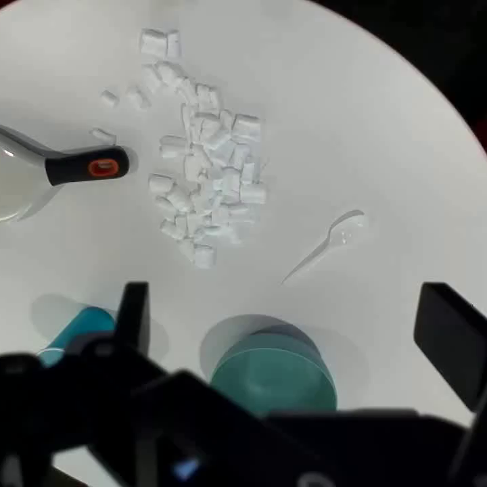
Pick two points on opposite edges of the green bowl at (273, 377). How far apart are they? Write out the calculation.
Actual size ≈ 16.5 cm
Edge pixels: (212, 377), (327, 369)
Size in pixels = √((327 − 212)² + (377 − 369)²) = 115 px
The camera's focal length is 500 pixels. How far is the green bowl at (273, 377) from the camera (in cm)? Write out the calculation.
Distance from the camera = focal length × actual size ÷ size in pixels = 500 × 16.5 ÷ 115 = 71.7 cm
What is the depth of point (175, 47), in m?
0.537
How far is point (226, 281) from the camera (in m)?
0.673
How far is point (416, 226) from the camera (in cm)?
57.8
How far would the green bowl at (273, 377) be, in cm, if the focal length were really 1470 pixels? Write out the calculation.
Distance from the camera = focal length × actual size ÷ size in pixels = 1470 × 16.5 ÷ 115 = 210.9 cm
